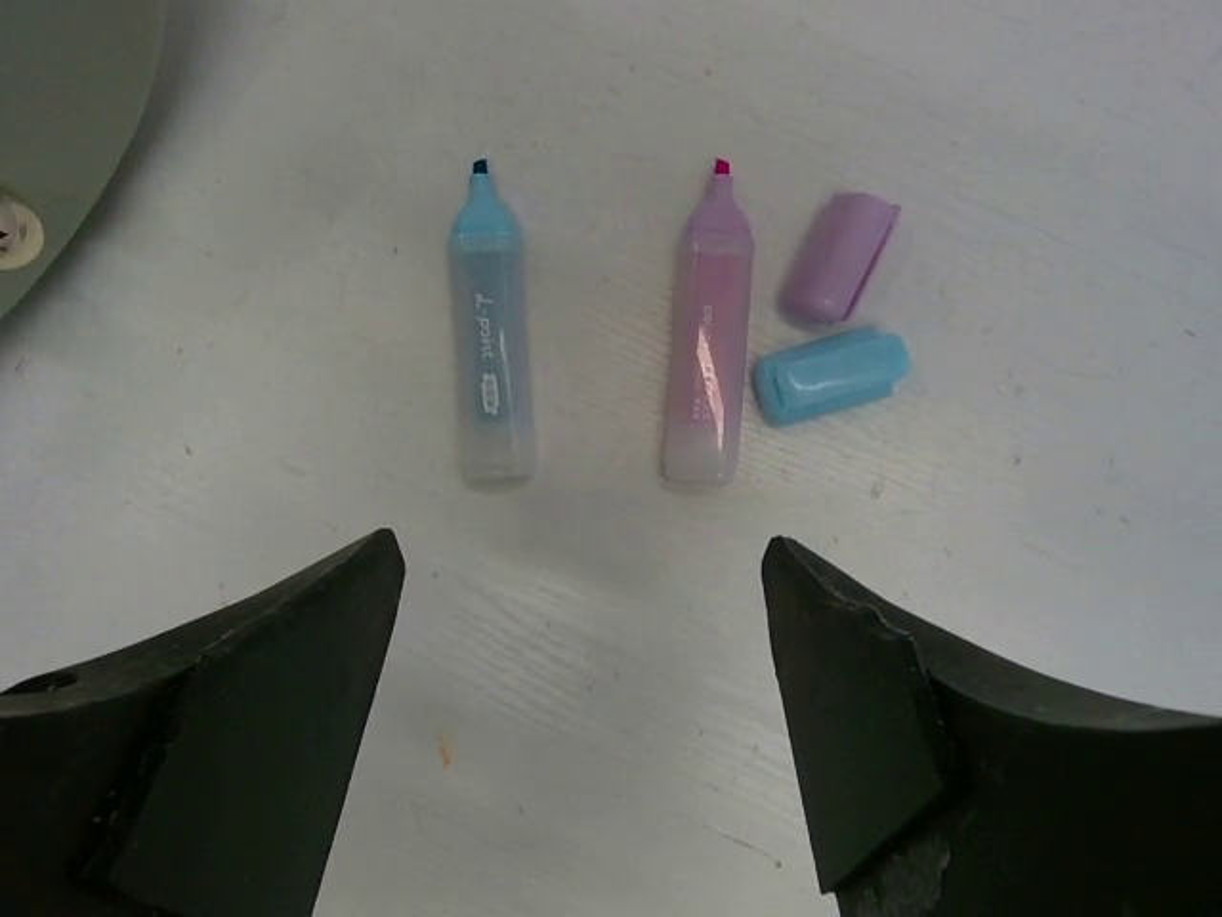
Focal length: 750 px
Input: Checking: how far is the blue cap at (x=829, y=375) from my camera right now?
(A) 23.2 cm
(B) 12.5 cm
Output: (A)
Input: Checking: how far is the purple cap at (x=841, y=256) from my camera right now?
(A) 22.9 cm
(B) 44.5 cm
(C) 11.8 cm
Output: (A)
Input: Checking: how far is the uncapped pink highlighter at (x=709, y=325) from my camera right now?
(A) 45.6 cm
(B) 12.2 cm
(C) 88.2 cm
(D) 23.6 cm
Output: (D)
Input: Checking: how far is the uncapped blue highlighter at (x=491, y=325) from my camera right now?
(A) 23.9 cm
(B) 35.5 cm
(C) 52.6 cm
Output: (A)
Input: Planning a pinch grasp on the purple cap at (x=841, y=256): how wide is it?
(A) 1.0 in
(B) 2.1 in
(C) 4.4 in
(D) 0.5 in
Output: (A)
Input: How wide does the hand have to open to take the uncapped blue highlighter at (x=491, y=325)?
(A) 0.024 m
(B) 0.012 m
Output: (A)
